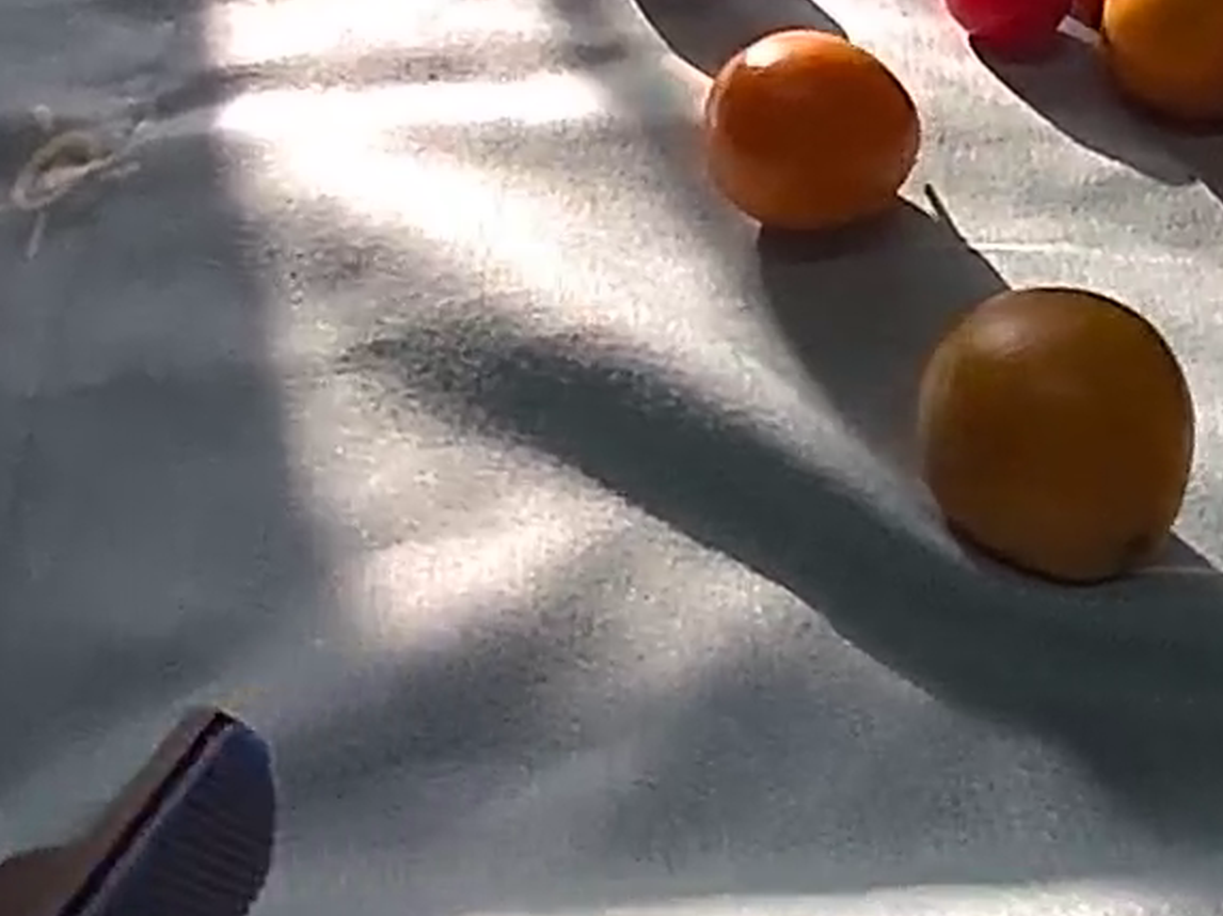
width (the smaller orange fruit seen at <803, 120>):
3.7cm
